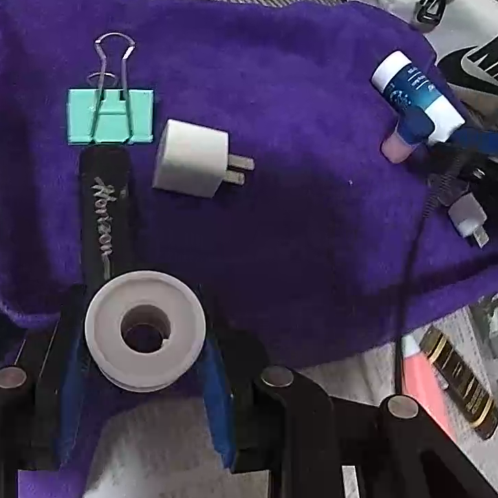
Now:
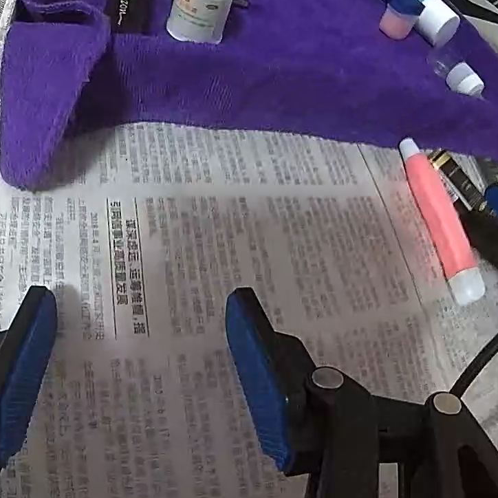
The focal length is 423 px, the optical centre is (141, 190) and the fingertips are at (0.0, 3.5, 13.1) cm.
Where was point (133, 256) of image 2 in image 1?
out of view
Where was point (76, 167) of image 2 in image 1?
[86, 473]
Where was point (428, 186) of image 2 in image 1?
[422, 394]
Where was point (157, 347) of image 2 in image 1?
out of view
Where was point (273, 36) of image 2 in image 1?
[274, 212]
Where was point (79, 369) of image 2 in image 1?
out of view
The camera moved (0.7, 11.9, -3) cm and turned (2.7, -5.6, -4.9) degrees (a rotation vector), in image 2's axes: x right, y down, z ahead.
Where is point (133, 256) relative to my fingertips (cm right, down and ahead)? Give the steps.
In image 1: out of view, so can't triangulate
Depth by eye: about 14.0 cm
Right of the camera = (x - centre x) * depth / focal length = (133 - 141) * 14.0 / 423 = -0.3 cm
Down from the camera = (y - centre y) * depth / focal length = (256 - 190) * 14.0 / 423 = 2.2 cm
Offset = (right, down, depth) - fingertips = (-0.3, 2.2, 14.0) - (0.0, 3.5, 13.1) = (-0.3, -1.3, 0.9) cm
Would closing now pinch that exact spot? maybe
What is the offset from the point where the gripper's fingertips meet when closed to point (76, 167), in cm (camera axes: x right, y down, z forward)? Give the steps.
In image 1: (86, 473)
Lens distortion: too large to triangulate
Depth by eye: about 15.8 cm
Right of the camera = (x - centre x) * depth / focal length = (76 - 141) * 15.8 / 423 = -2.4 cm
Down from the camera = (y - centre y) * depth / focal length = (167 - 190) * 15.8 / 423 = -0.9 cm
Offset = (right, down, depth) - fingertips = (-2.4, -0.9, 15.8) - (0.0, 3.5, 13.1) = (-2.4, -4.4, 2.7) cm
Would closing now pinch that exact spot? no
